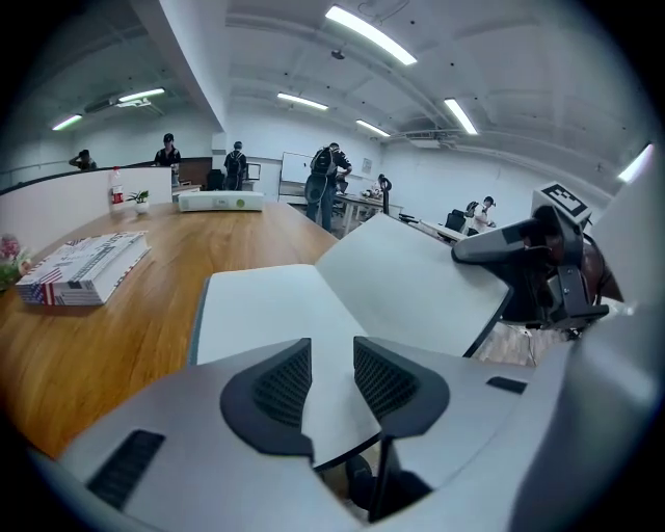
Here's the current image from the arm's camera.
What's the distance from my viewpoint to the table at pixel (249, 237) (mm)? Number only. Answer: 317
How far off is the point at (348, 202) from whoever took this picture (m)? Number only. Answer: 2.361
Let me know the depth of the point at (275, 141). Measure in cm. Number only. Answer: 367.5
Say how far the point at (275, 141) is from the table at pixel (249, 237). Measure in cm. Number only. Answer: 494.5
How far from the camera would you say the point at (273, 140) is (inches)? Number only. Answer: 143.1
